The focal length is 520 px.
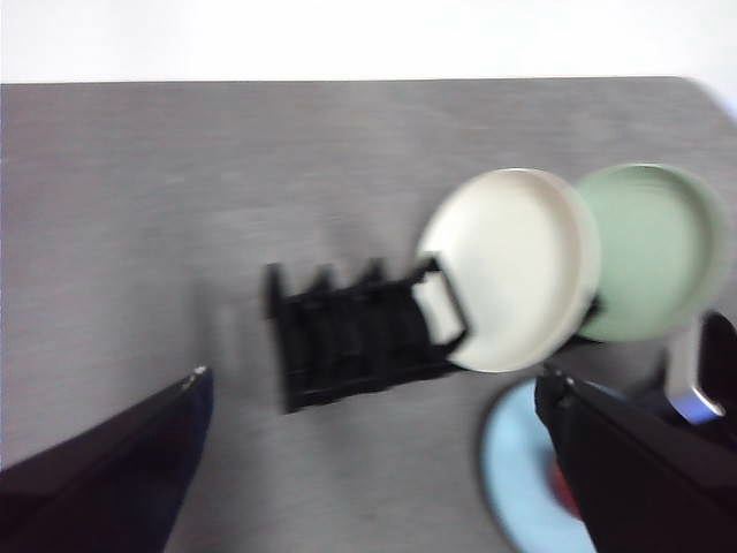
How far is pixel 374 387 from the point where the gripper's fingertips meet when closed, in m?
0.389

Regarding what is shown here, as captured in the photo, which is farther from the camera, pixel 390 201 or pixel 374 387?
pixel 390 201

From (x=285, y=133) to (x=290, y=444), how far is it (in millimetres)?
439

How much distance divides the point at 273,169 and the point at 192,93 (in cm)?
18.4

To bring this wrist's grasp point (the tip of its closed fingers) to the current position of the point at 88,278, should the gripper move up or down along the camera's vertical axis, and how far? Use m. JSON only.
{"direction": "up", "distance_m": 0.026}

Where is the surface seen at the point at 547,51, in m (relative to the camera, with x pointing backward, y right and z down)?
(-0.904, 0.293, -0.389)

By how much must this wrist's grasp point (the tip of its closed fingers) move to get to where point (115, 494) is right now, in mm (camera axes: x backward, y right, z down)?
(43, -45, 10)

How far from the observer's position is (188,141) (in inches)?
26.93

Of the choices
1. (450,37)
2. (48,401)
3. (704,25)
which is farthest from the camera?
(704,25)

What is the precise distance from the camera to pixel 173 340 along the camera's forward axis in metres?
0.512

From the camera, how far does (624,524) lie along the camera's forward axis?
0.319ft

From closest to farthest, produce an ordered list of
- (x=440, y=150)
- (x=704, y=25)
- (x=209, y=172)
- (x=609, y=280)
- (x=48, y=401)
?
1. (x=48, y=401)
2. (x=609, y=280)
3. (x=209, y=172)
4. (x=440, y=150)
5. (x=704, y=25)

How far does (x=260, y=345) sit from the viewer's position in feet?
1.732

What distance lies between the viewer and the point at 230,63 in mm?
756

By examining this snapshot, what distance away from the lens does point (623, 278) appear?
57.5cm

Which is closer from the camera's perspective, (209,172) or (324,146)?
(209,172)

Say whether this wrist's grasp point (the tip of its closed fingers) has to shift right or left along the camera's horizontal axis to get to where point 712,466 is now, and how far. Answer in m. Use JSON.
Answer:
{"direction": "right", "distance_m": 0.053}

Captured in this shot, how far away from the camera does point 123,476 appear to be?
9.2 cm

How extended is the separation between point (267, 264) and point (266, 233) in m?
0.046

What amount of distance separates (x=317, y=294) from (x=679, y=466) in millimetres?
461

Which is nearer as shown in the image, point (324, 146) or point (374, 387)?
point (374, 387)

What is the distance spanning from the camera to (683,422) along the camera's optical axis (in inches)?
13.95

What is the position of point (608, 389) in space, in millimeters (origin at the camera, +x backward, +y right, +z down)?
(-574, 252, 123)

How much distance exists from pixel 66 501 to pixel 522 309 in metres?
0.464

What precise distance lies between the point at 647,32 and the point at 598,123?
207mm

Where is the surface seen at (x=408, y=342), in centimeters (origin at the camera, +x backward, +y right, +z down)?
(-54.0, 3.2, 6.8)

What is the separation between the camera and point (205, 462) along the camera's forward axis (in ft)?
1.479
